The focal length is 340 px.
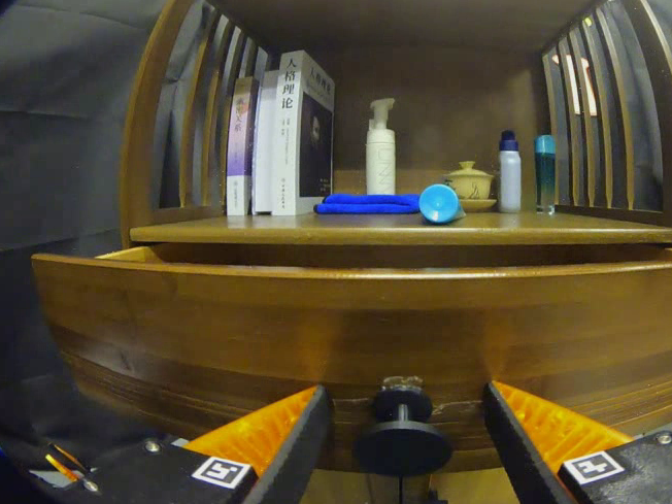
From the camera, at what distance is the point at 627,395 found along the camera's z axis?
0.397ft

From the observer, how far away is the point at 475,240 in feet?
0.750

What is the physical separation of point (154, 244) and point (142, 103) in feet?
0.546

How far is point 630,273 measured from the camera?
0.362 feet

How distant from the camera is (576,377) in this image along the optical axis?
125 millimetres

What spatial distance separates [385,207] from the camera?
431 millimetres

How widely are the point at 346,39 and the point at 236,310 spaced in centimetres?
59.8

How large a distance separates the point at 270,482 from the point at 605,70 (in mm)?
555

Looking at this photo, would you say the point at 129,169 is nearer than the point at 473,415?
No

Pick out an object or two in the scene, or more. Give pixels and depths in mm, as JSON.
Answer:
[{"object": "white pump bottle", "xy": [380, 147], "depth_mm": 475}, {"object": "wooden drawer", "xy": [228, 328], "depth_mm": 151}, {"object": "lidded ceramic cup", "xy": [470, 183], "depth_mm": 435}, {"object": "round black drawer knob", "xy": [402, 441], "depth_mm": 105}, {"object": "folded blue cloth", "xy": [367, 203], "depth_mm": 445}, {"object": "countertop", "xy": [578, 227], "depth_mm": 224}]

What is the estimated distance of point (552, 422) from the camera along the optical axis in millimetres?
90

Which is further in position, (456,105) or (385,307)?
(456,105)

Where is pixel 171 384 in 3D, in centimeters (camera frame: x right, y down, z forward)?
(-10.1, 8.7, 16.8)

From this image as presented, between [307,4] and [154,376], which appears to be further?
[307,4]

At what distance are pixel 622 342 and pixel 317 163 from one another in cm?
48.0

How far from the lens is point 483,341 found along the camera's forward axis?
0.130 m

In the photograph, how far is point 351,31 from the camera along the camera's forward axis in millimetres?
473

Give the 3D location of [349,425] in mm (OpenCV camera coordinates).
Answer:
(3, 99, 149)
